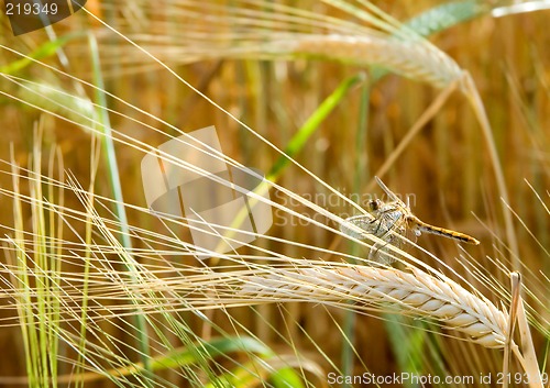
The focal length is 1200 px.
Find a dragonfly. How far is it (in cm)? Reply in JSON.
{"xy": [393, 225], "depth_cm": 38.9}
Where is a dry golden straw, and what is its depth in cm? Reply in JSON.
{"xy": [387, 292], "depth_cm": 33.8}
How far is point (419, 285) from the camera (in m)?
0.340
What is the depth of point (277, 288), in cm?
33.1
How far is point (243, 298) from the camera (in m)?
0.338
